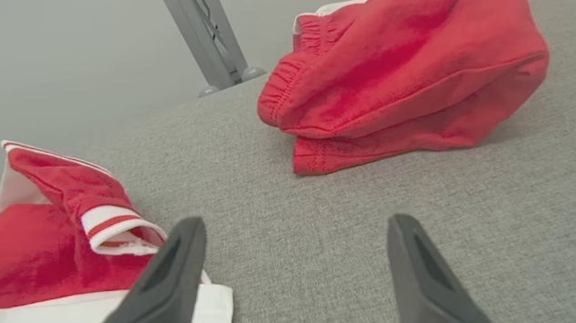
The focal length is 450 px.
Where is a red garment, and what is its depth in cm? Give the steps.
Location: (415, 65)
Edges: (271, 124), (532, 21)
Apparent span = √((532 − 271)² + (124 − 21)²) = 281 px
Real span ≈ 12.8 cm
Depth = focal length × real span / apparent span = 450 × 12.8 / 281 = 20.5 cm
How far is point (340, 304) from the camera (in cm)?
18.1
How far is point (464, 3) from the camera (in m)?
0.22
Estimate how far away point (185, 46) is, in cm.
63.6
